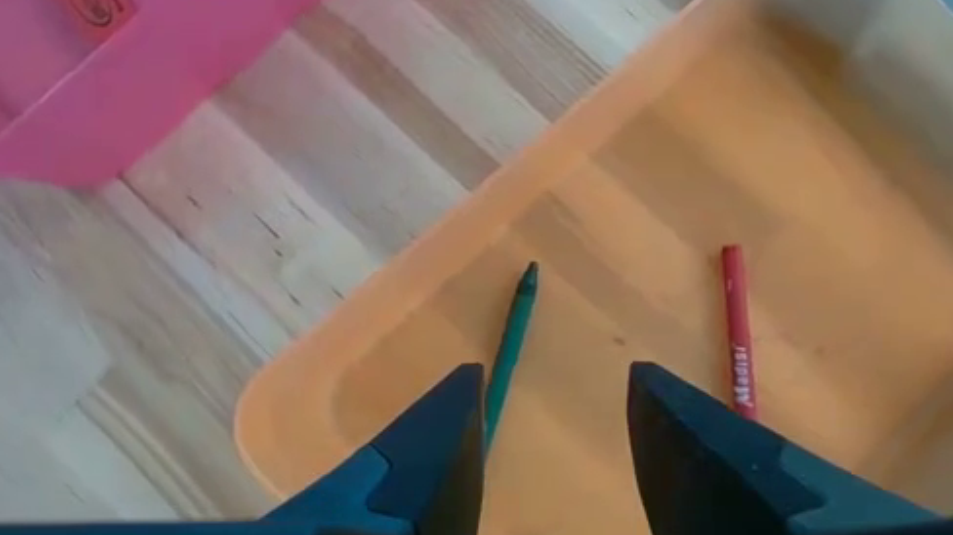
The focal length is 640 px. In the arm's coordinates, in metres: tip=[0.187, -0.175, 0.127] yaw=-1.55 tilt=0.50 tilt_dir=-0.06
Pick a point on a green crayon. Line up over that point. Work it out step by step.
Green crayon: pixel (512, 342)
Where the gripper would land: (515, 381)
Error right in the image: about -0.002 m
Error up in the image: about 0.015 m
Image right, in the arm's axes = (cos(yaw), sin(yaw)) = (cos(-1.55), sin(-1.55)) = (0.021, -1.000)
Image up, in the arm's axes = (-sin(yaw), cos(yaw)) = (1.000, 0.021)
Move = error right * image right + error up * image up = -0.002 * (0.021, -1.000) + 0.015 * (1.000, 0.021) = (0.015, 0.002) m
New position = tip + move = (0.187, -0.175) + (0.015, 0.002) = (0.202, -0.173) m
Distance to move = sqrt(0.015^2 + 0.002^2) = 0.015 m
Lined up to begin with (within 0.02 m)? 0.015 < 0.02, so yes
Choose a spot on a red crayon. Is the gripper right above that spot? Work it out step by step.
Red crayon: pixel (739, 327)
Where the gripper would land: (515, 381)
Error right in the image: about 0.087 m
Error up in the image: about 0.022 m
Image right, in the arm's axes = (cos(yaw), sin(yaw)) = (cos(-1.55), sin(-1.55)) = (0.021, -1.000)
Image up, in the arm's axes = (-sin(yaw), cos(yaw)) = (1.000, 0.021)
Move = error right * image right + error up * image up = 0.087 * (0.021, -1.000) + 0.022 * (1.000, 0.021) = (0.024, -0.087) m
New position = tip + move = (0.187, -0.175) + (0.024, -0.087) = (0.211, -0.262) m
Distance to move = sqrt(0.024^2 + (-0.087)^2) = 0.090 m
Lined up (within 0.02 m)? 0.090 >= 0.02, so no
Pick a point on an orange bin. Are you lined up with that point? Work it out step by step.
Orange bin: pixel (844, 161)
Where the gripper would land: (515, 381)
Error right in the image: about 0.137 m
Error up in the image: about 0.092 m
Image right, in the arm's axes = (cos(yaw), sin(yaw)) = (cos(-1.55), sin(-1.55)) = (0.021, -1.000)
Image up, in the arm's axes = (-sin(yaw), cos(yaw)) = (1.000, 0.021)
Move = error right * image right + error up * image up = 0.137 * (0.021, -1.000) + 0.092 * (1.000, 0.021) = (0.095, -0.135) m
New position = tip + move = (0.187, -0.175) + (0.095, -0.135) = (0.282, -0.310) m
Distance to move = sqrt(0.095^2 + (-0.135)^2) = 0.165 m
Lined up (within 0.02 m)? 0.165 >= 0.02, so no
